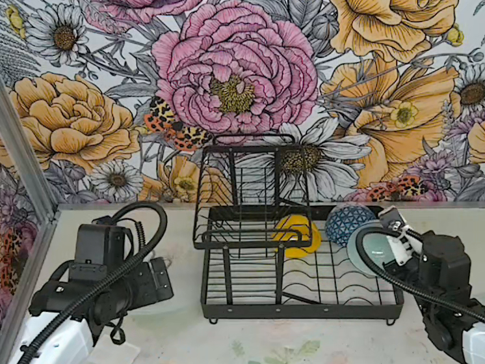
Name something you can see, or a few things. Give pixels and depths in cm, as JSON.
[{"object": "yellow bowl", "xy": [296, 228], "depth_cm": 83.8}]
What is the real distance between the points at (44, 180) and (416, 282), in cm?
91.8
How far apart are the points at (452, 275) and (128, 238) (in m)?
0.442
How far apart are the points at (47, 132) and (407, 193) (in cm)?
87.8
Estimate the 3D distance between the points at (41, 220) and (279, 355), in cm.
72.3
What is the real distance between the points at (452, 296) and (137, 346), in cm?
61.2
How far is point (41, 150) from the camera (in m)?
1.144
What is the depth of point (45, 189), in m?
1.220
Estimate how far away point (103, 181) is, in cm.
122.2
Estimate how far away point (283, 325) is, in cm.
102.5
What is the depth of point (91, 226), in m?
0.624
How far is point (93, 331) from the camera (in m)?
0.575
